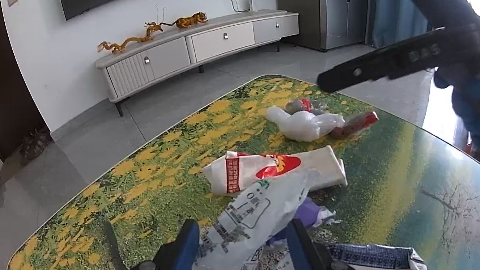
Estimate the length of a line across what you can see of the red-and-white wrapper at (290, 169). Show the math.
True span ~ 12.2 cm
Opposite edges: (204, 173), (343, 167)
Apparent span = sqrt((343 - 204)**2 + (173 - 167)**2) = 139 px
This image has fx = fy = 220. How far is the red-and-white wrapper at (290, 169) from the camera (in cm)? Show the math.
Distance = focal length * true span / apparent span = 220 * 12.2 / 139 = 19.3 cm
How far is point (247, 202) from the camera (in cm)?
12.3
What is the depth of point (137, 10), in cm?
119.9
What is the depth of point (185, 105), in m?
1.329
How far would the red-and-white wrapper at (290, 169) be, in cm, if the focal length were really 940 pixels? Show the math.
Distance = focal length * true span / apparent span = 940 * 12.2 / 139 = 82.5 cm
